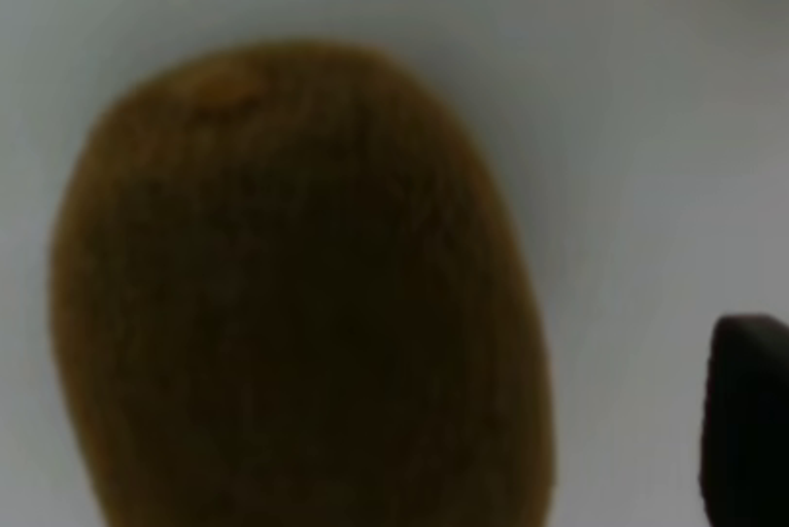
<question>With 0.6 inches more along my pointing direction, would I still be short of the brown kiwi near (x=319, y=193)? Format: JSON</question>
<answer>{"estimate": true}</answer>
